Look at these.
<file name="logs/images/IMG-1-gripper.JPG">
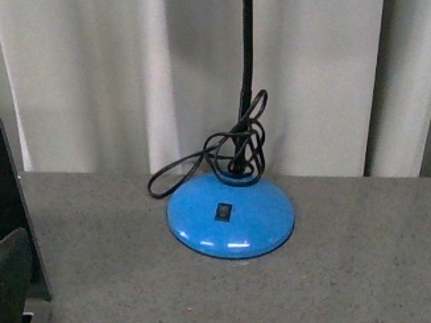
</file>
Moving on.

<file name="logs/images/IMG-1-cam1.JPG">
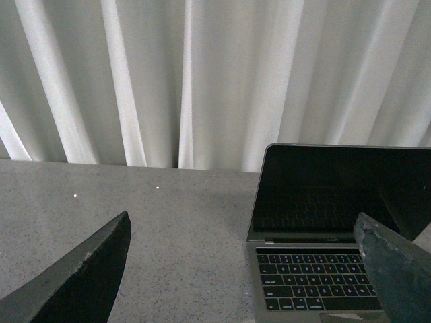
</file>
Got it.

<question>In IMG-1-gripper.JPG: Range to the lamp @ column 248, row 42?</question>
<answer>51.5 cm.</answer>
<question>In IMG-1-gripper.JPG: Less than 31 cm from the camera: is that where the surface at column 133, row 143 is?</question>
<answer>Nope.</answer>
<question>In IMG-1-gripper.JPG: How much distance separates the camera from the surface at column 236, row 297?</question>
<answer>49.5 cm.</answer>
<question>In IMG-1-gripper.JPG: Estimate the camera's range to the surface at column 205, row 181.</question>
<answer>60.2 cm.</answer>
